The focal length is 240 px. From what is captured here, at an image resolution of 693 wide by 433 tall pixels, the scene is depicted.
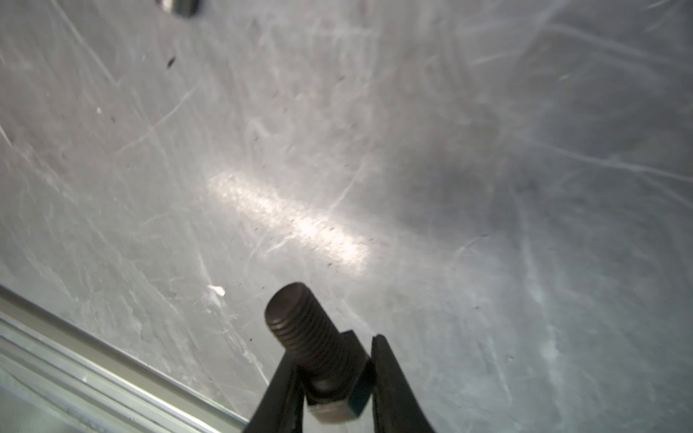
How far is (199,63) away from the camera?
126mm

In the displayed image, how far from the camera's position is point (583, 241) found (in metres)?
0.120

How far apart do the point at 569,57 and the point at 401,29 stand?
0.068m

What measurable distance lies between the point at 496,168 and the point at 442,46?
0.057m

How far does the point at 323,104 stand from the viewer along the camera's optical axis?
4.78 inches

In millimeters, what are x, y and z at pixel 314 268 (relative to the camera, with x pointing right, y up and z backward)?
(-15, -35, -155)

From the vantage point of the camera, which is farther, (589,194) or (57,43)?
(57,43)

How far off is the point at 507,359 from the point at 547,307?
41 millimetres

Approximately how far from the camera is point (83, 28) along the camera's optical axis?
0.131m

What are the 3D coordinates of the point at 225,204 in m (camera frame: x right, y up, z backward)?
(-0.071, 0.003, -0.151)

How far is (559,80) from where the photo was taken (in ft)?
0.332

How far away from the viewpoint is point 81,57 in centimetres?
13.7

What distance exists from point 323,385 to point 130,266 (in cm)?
19.5

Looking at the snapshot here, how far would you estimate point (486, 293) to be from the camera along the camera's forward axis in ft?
0.454

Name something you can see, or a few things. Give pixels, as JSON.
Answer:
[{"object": "black screw", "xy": [311, 337]}]

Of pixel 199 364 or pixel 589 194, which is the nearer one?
pixel 589 194

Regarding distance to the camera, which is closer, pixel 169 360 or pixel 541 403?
pixel 541 403

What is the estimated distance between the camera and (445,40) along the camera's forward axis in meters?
0.104
